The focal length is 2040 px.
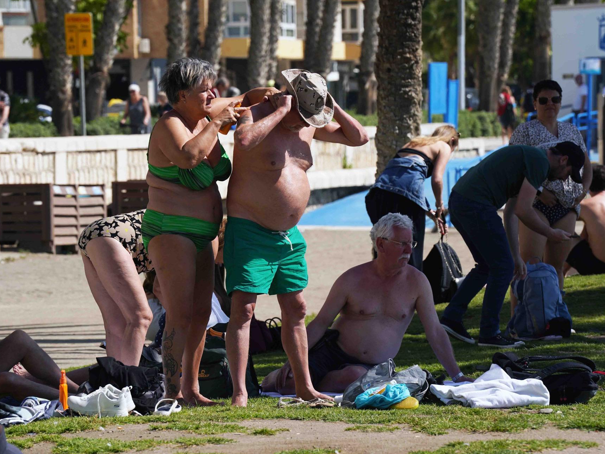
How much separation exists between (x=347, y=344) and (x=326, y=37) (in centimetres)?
5010

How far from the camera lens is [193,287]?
10.3 metres

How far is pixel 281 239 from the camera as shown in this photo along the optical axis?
10.4 meters

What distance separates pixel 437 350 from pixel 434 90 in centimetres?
3497

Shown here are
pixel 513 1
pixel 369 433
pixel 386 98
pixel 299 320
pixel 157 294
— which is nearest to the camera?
pixel 369 433

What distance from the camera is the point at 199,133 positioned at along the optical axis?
993 cm

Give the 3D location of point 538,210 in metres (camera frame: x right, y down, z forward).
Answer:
(1.83, -0.13, 15.90)

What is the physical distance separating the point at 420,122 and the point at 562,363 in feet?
38.4

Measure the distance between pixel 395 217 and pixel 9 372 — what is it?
7.61 feet

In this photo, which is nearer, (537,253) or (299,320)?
(299,320)

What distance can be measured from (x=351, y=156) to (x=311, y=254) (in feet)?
50.8

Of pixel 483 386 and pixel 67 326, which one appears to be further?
pixel 67 326

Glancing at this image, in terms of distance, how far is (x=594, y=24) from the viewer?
144 ft

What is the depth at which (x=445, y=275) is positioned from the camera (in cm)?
1757

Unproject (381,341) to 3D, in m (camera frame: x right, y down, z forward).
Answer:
(0.45, 0.65, 11.64)

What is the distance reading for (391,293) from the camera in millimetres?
11622

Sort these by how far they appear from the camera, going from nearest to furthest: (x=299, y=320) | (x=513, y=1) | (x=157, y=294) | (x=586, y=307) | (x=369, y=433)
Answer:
(x=369, y=433) < (x=299, y=320) < (x=157, y=294) < (x=586, y=307) < (x=513, y=1)

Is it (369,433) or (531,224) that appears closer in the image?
(369,433)

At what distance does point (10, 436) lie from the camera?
30.3 feet

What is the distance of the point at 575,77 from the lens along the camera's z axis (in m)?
43.5

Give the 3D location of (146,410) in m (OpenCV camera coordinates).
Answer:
(-0.78, 0.92, 10.27)

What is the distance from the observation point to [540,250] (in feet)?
51.5

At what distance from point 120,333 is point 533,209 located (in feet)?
12.9
